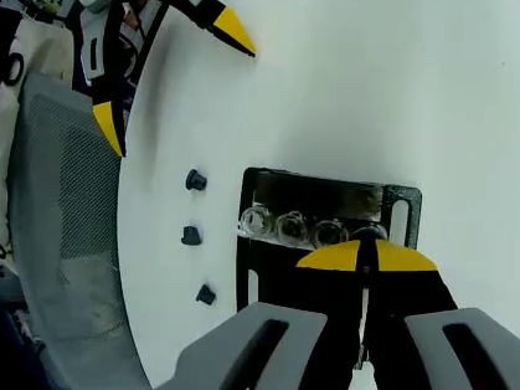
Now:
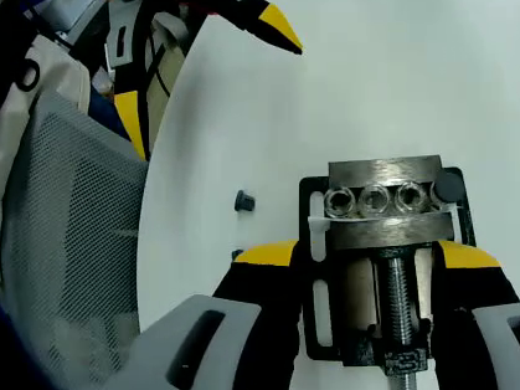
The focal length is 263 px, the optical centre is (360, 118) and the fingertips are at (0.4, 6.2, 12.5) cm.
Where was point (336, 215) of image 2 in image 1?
[253, 230]
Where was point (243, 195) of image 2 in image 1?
[195, 175]
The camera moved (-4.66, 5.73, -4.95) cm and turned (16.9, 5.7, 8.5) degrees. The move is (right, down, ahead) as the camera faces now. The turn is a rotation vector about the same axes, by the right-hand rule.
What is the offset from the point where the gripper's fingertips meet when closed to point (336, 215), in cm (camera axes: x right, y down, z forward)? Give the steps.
In image 1: (253, 230)
Lens distortion: too large to triangulate
Depth ~ 15.4 cm
Right of the camera ~ -1.5 cm
Down from the camera ~ 5.9 cm
From the fingertips = (right, down, depth) - fingertips = (-1.5, 5.9, 15.4) - (0.4, 6.2, 12.5) = (-1.9, -0.3, 2.9) cm
Between the fingers? no
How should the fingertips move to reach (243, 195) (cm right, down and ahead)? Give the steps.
In image 1: (195, 175)
Lens distortion: too large to triangulate
Depth ~ 19.8 cm
Right of the camera ~ -9.8 cm
Down from the camera ~ 6.4 cm
From the fingertips = (right, down, depth) - fingertips = (-9.8, 6.4, 19.8) - (0.4, 6.2, 12.5) = (-10.2, 0.2, 7.3) cm
Between the fingers? no
